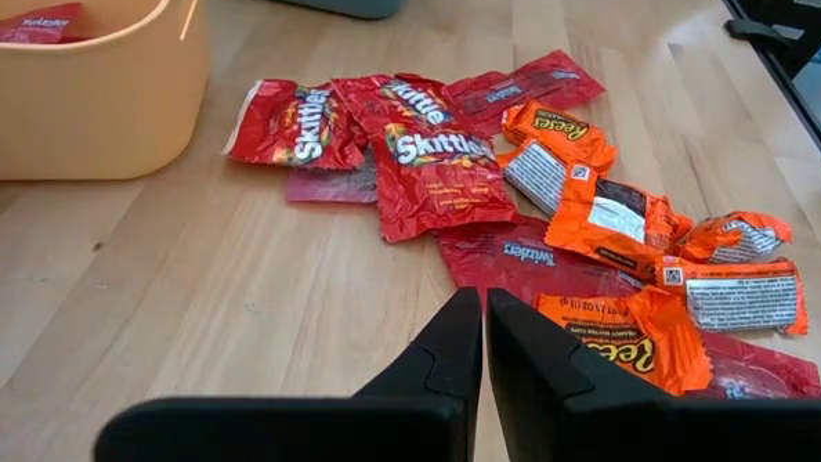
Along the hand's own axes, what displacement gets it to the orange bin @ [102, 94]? Left: 14.3 cm; up: 4.7 cm; forward: 8.1 cm.
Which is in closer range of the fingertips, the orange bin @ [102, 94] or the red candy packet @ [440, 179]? The red candy packet.
